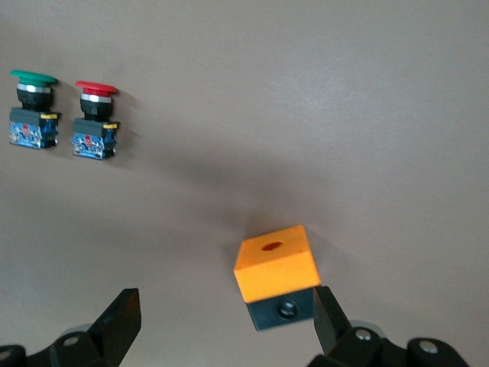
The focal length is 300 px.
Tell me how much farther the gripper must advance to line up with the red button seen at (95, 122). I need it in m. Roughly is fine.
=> About 0.15 m.
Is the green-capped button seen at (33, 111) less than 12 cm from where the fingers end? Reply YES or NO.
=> NO
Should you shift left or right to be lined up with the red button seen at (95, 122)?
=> The answer is left.
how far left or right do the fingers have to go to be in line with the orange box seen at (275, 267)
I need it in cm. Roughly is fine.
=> About 4 cm to the right, I think.
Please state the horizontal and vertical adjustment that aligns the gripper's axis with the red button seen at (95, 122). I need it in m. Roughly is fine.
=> Aligning the claw with the red button seen at (95, 122) in gripper coordinates takes 0.14 m to the left and 0.11 m up.
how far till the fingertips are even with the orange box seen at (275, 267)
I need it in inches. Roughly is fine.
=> Approximately 4 in.
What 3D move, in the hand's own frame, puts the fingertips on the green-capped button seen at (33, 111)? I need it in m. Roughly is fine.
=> The gripper should go 0.21 m to the left, 0.12 m up and 0.16 m forward.
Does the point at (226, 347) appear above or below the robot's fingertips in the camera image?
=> In the camera image, the point at (226, 347) is below the robot's fingertips.
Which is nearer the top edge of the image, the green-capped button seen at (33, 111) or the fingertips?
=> The green-capped button seen at (33, 111) is nearer the top of the image than the fingertips.
